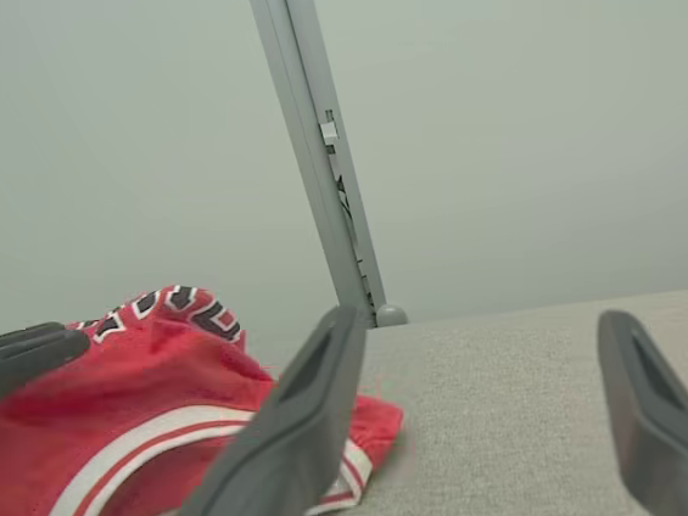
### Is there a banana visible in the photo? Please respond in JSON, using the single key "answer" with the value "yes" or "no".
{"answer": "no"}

### Next: depth of the spot at (309, 78) minus depth of the garment at (117, 409). Reply in plain English.
The extra depth of the spot at (309, 78) over the garment at (117, 409) is 45.8 centimetres.

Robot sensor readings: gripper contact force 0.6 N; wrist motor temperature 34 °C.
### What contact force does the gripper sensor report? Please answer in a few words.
0.6 N

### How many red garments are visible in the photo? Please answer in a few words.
One red garment

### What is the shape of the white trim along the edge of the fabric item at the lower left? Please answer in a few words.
A curved band

